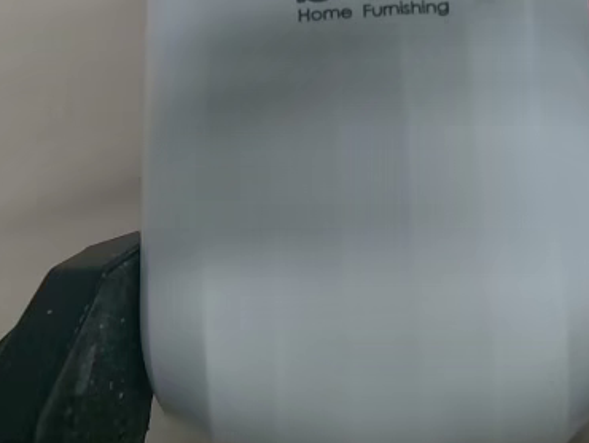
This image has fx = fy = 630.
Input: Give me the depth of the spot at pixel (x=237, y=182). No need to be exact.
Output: About 75 millimetres
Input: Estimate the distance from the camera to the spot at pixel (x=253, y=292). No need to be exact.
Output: About 71 millimetres
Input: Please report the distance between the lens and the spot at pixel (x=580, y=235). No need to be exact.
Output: About 69 millimetres
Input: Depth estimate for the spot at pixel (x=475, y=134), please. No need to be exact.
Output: About 72 millimetres
